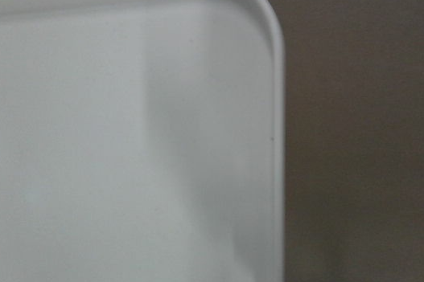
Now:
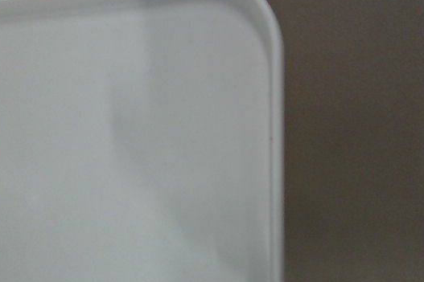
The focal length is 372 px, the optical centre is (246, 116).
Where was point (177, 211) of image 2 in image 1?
out of view
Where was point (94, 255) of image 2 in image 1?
out of view
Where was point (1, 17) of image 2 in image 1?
out of view
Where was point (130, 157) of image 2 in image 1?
out of view
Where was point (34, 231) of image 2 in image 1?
out of view
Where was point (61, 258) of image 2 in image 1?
out of view
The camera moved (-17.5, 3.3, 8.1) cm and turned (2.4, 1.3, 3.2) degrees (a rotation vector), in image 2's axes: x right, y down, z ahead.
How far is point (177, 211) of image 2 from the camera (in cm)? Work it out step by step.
Match in image 1: out of view, so can't triangulate
Depth by eye ≈ 21.2 cm
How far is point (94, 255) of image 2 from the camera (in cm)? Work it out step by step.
Match in image 1: out of view, so can't triangulate
Depth by eye ≈ 22.4 cm
